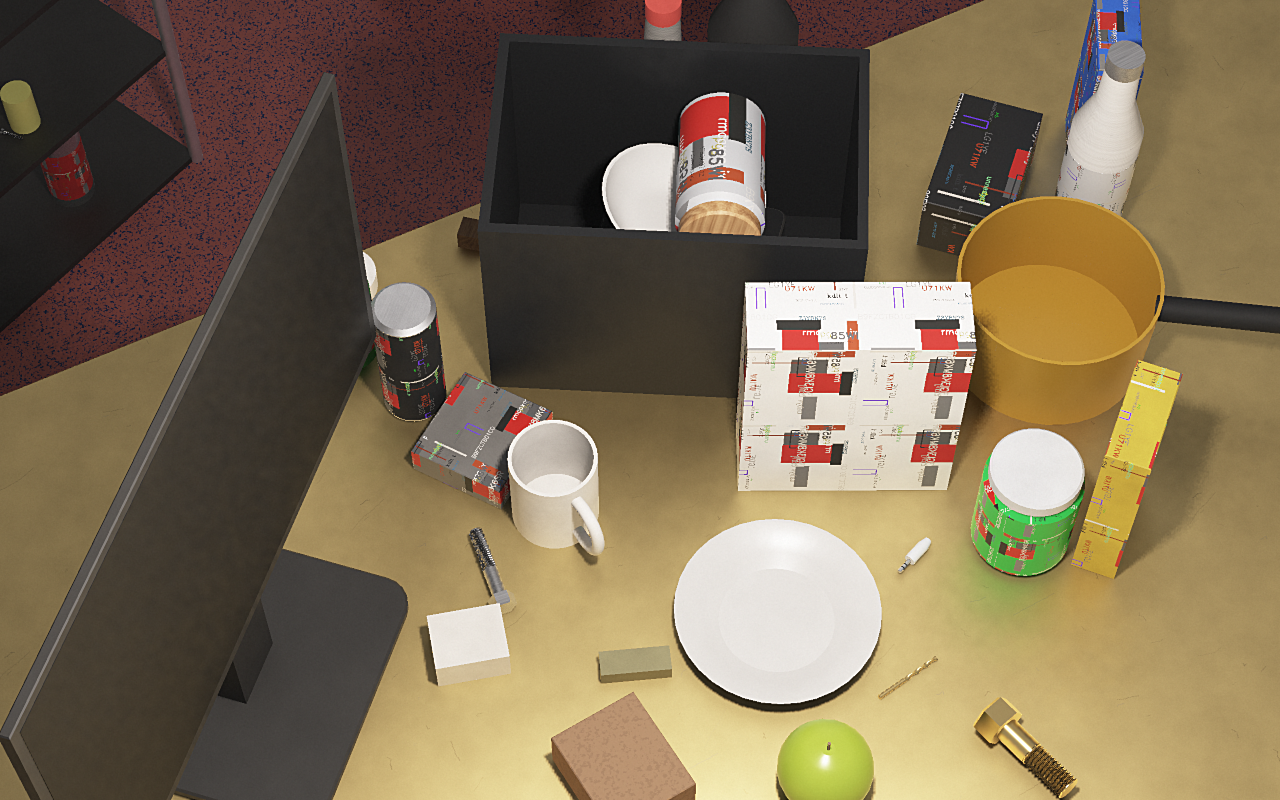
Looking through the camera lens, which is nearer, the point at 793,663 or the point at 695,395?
the point at 793,663

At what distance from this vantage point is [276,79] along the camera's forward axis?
3386 mm

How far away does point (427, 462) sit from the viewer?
200.0cm

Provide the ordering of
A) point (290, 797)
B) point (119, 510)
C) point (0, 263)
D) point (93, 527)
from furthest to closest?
point (0, 263) → point (93, 527) → point (290, 797) → point (119, 510)

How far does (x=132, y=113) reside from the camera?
334.1 centimetres

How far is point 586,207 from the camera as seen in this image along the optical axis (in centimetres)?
216.4

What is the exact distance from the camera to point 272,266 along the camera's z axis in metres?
1.657

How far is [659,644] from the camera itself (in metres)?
1.936

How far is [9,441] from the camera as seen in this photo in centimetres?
203.6

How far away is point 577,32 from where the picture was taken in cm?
343.3

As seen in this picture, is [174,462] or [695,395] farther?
[695,395]

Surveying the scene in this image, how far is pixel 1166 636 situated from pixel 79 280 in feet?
5.718

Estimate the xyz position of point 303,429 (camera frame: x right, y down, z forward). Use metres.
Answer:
(-0.251, 0.022, 1.823)

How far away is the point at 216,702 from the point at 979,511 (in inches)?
24.27

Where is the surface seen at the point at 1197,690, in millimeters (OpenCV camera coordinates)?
(436, 227, 1915)

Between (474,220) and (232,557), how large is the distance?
0.505m

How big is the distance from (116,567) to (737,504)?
637 mm

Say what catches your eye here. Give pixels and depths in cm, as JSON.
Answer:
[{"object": "box", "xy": [852, 384], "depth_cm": 187.6}, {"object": "mug", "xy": [555, 486], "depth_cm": 200.9}]
